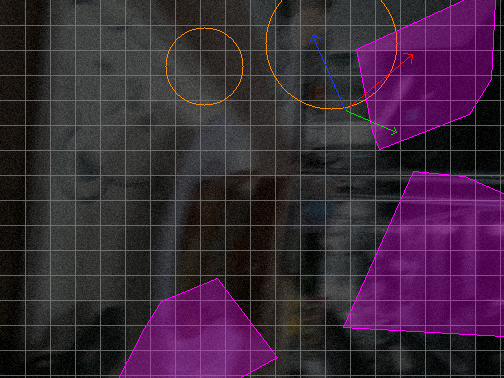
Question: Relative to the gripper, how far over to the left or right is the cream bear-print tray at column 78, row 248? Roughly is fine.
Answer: left by 0.06 m

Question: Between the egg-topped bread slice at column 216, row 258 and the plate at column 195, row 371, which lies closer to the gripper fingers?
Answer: the egg-topped bread slice

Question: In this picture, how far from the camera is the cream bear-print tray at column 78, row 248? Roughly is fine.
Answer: 0.15 m

